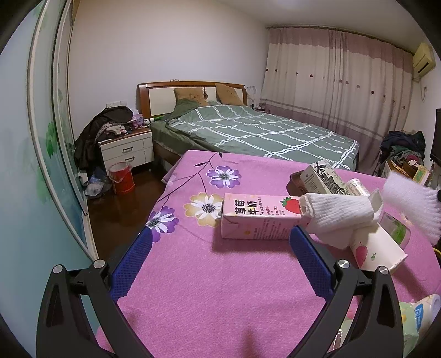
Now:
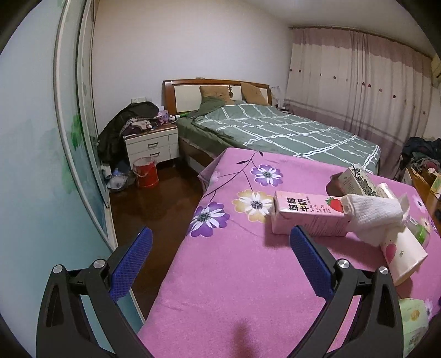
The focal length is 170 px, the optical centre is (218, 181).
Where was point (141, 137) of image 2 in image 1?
[116, 142]
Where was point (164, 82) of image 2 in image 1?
[139, 85]
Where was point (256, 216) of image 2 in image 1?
[206, 220]
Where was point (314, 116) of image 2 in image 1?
[290, 115]
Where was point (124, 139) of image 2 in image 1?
[100, 145]
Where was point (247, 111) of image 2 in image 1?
[221, 112]
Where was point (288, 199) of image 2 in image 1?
[236, 201]
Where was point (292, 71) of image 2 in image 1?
[268, 70]
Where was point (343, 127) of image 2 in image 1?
[320, 125]
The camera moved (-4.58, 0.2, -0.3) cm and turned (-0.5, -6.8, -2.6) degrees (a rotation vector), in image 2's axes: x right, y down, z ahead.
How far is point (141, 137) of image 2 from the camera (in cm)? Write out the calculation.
Same point in image 1: (116, 142)
Lens distortion: too large to triangulate
Estimated depth ≈ 151.6 cm
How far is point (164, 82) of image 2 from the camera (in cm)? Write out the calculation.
Same point in image 1: (139, 85)
Lens distortion: too large to triangulate
Estimated depth ≈ 171.5 cm
